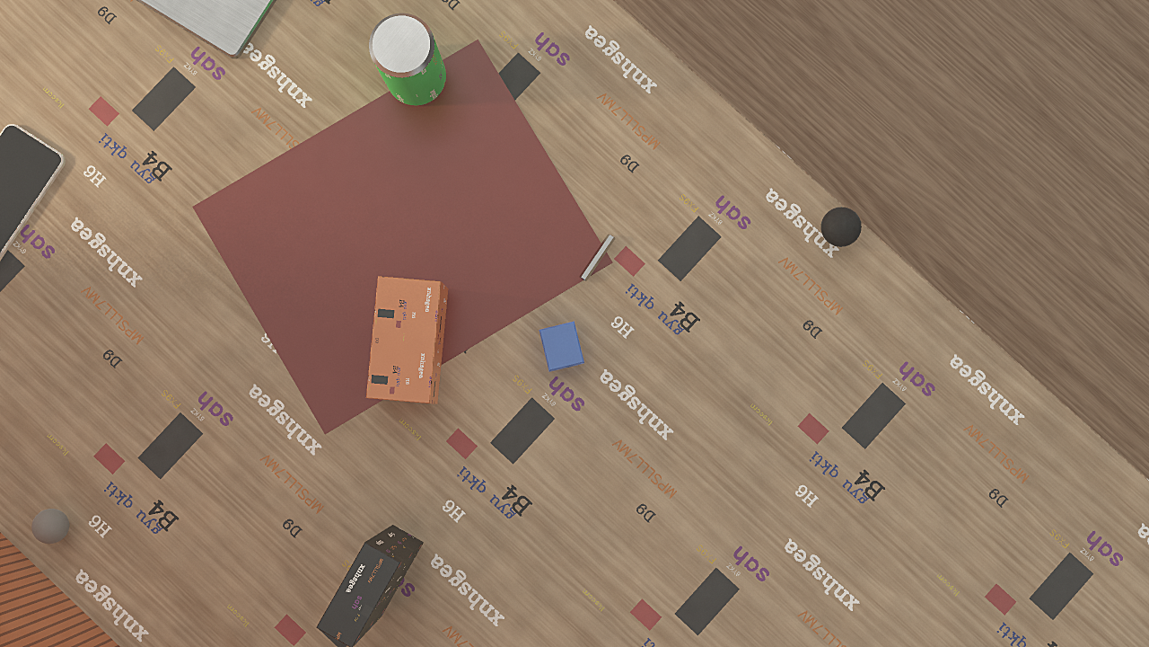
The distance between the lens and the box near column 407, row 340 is 1.27 metres.
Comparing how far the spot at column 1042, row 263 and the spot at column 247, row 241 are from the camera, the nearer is the spot at column 247, row 241.
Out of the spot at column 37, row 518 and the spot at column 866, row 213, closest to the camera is the spot at column 37, row 518.
